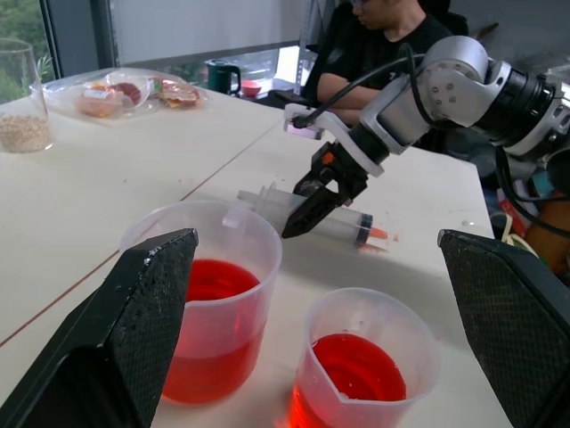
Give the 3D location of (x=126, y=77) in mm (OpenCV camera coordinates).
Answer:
(-280, -247, 619)

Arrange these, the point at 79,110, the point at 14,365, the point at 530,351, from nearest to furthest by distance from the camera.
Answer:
the point at 530,351 → the point at 14,365 → the point at 79,110

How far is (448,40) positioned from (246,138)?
36.7 cm

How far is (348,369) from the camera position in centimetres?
23.0

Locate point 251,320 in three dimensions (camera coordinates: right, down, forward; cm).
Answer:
(-2.0, 6.2, 21.1)

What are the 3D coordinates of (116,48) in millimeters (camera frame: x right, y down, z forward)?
(-453, -452, 935)

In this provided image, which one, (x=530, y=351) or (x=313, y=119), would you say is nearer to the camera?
(x=530, y=351)

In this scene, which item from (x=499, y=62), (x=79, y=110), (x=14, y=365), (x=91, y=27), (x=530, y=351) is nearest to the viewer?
(x=530, y=351)

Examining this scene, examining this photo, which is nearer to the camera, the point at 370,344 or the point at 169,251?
the point at 169,251

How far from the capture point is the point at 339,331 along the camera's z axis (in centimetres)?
24.3

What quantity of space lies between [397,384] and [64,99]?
1.998 ft

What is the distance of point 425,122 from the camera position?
31.4 cm

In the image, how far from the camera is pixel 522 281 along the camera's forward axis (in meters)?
0.07

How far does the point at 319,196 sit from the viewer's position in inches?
13.49

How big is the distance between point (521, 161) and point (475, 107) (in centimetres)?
7.5

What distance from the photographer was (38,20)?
95.1 centimetres

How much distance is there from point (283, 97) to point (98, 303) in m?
1.04

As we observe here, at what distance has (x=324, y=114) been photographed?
1.085 ft

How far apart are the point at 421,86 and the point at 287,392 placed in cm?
26.8

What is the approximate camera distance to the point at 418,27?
0.93m

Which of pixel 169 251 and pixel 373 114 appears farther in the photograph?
pixel 373 114

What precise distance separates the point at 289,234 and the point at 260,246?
0.12 m

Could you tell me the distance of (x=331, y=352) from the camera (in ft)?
0.77
